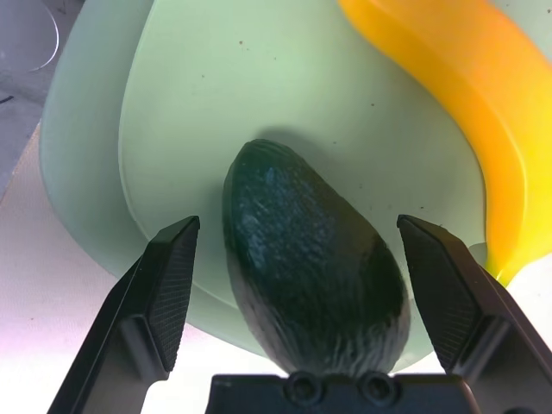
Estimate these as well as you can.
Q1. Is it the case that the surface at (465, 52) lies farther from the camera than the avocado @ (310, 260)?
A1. yep

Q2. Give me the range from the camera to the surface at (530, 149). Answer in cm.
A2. 13.2 cm

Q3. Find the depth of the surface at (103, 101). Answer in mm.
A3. 138 mm

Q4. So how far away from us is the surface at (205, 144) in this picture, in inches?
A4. 5.7 in

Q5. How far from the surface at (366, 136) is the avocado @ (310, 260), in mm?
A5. 71 mm

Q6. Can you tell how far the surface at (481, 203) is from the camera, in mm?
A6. 155 mm

